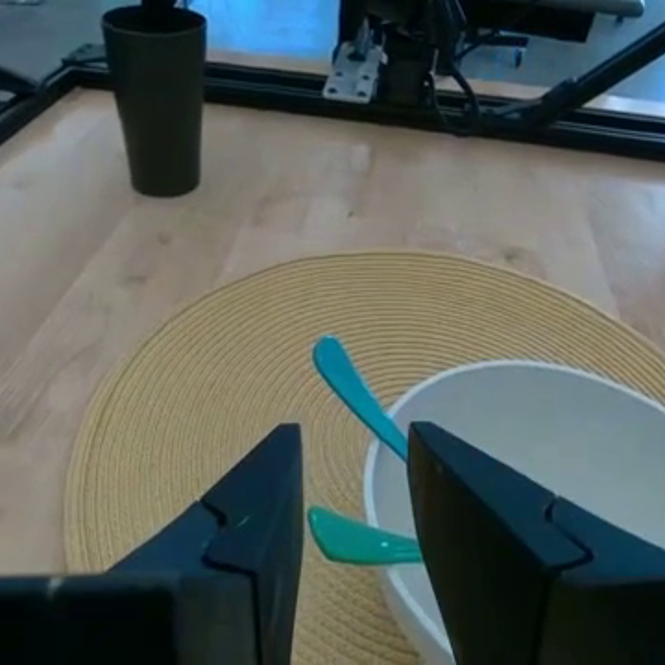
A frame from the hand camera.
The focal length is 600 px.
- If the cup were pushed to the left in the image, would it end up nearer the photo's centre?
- no
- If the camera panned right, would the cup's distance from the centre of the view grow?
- yes
